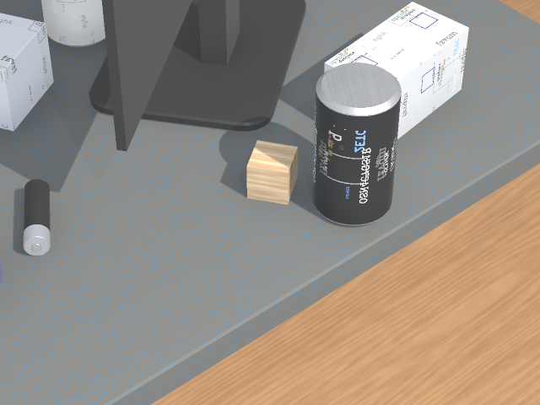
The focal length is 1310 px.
Estimate the distance from the camera to the surface at (426,280). Use millimeters. Leave out the unit. 2160
How far does the camera sit from the cube at (272,172) (millimeters)? Leave out the unit. 1069
Camera distance of the can at (355,143) (millimeters)? Leave out the unit. 1005
What is the depth value of the battery at (36,218) (millimeters)? Leave out the unit. 1045
How far is the surface at (40,42) from the can at (355,143) (millimeters)? Leave out the unit. 330
Estimate how far from the lens the surface at (40,42) is. Use millimeters. Leave out the unit. 1168
Please compare the surface at (373,219) and the surface at (73,22) and say which is nearer to the camera. surface at (373,219)
What's the 3D distance the surface at (426,280) to the battery at (36,218) (millimeters)? Leave out the unit. 1206
